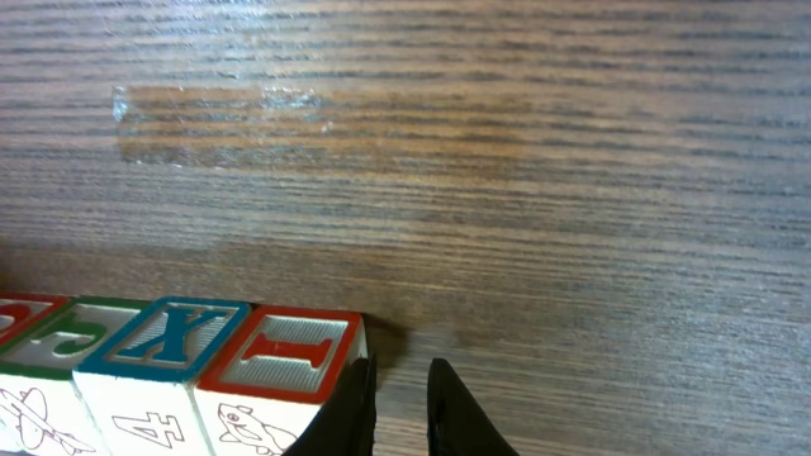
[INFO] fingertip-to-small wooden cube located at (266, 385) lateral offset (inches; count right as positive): -1.1
